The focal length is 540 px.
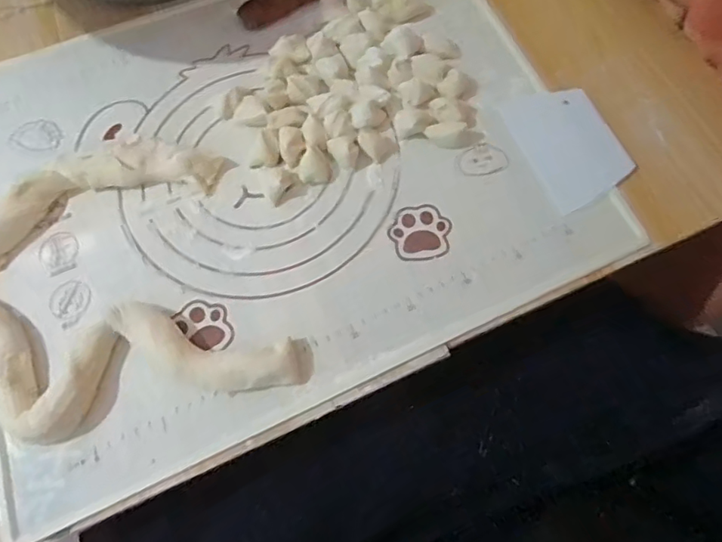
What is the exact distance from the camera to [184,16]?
51.0 cm

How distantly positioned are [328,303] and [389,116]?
179 mm

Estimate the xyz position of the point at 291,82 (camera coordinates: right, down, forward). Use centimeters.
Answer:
(-6.0, -16.7, 46.6)

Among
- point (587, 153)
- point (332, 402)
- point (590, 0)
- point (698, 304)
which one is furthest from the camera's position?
point (698, 304)

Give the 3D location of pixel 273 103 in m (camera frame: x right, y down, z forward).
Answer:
(-0.077, -0.150, 0.476)

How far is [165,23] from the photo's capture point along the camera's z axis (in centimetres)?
51.1

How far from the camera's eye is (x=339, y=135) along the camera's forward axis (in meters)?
0.458

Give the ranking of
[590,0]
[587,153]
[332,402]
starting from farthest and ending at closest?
[590,0] > [587,153] > [332,402]

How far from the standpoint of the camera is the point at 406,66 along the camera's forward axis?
18.61 inches

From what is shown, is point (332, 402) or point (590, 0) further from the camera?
point (590, 0)

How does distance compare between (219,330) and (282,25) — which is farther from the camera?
(282,25)

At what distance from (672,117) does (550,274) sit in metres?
0.198

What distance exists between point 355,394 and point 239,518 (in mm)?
118

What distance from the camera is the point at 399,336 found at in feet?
1.364

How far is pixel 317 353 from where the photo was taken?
416 mm

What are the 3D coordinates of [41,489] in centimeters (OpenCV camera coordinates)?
(-20.9, 14.0, 40.2)

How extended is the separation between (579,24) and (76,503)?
56.7 cm

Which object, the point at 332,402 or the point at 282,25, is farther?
the point at 282,25

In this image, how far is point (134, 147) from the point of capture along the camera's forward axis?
0.453m

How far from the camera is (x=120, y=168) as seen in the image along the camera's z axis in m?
0.453

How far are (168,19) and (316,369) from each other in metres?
0.360

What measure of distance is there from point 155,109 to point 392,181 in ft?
0.737

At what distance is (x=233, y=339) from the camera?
1.387ft
